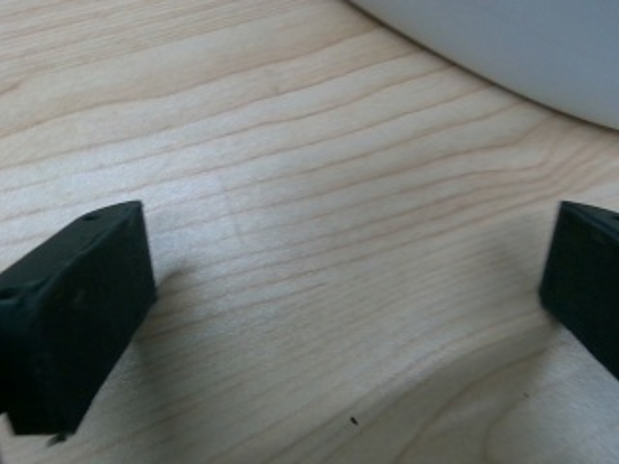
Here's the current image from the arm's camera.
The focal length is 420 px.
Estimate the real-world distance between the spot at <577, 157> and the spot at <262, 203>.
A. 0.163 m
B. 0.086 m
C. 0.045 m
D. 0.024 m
B.
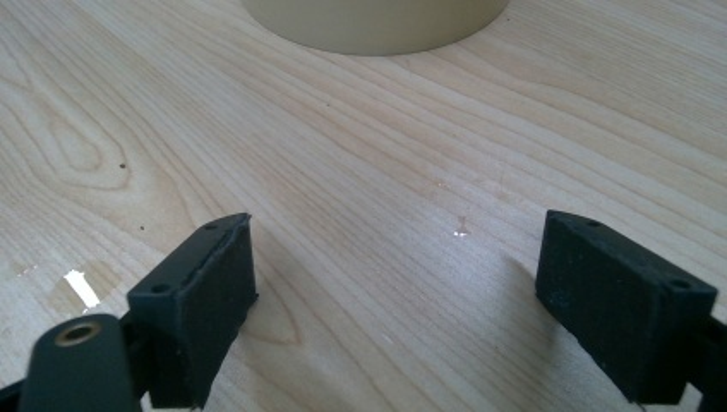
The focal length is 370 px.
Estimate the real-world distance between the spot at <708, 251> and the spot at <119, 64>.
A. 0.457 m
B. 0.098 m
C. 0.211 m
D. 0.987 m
C.
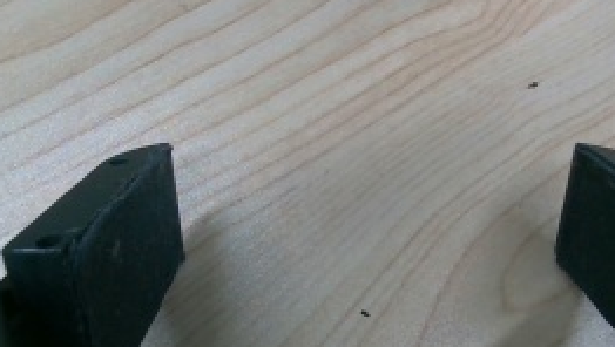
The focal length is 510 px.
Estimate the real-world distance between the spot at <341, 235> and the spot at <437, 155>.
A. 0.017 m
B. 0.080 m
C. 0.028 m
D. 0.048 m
C.
